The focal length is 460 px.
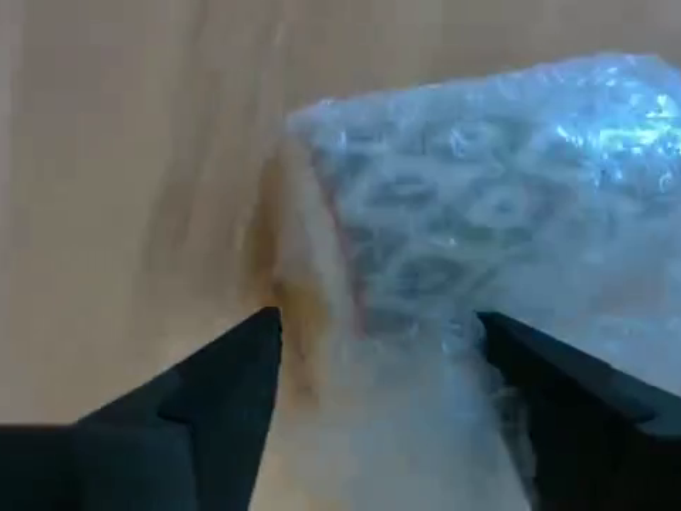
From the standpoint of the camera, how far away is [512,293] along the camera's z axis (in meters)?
0.115

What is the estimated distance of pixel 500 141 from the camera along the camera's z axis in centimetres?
11.2

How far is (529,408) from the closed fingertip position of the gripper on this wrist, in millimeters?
35

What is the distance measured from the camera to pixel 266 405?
0.298 feet

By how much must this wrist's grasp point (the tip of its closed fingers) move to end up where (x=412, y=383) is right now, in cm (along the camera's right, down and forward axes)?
(0.6, 1.4, 0.9)

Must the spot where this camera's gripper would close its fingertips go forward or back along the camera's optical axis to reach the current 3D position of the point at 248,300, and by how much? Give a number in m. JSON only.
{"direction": "forward", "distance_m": 0.070}

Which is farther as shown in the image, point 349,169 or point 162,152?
point 162,152

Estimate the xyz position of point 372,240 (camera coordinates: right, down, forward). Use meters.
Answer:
(0.008, -0.004, 0.113)

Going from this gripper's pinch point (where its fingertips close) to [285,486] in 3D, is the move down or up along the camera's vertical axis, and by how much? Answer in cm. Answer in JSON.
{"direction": "down", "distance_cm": 7.5}

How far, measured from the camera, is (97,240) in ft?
0.555

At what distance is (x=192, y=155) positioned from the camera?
0.169m

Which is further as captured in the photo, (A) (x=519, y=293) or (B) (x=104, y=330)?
(B) (x=104, y=330)

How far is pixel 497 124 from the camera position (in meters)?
0.113

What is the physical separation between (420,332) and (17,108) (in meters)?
0.156

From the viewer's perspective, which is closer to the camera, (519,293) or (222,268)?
(519,293)

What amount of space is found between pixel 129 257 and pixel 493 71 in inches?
6.13

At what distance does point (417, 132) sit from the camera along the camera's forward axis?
0.373ft

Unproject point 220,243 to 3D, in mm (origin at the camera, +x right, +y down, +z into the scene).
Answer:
(-45, -5, 175)

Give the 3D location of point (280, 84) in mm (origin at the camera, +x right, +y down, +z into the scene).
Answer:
(-22, -63, 170)

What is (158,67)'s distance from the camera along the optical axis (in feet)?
0.538

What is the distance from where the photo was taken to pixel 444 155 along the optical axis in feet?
0.369

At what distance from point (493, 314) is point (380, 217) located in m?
0.034

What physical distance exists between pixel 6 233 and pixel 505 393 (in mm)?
173

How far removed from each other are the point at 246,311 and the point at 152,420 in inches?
4.81

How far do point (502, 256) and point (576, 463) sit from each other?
5.4 centimetres
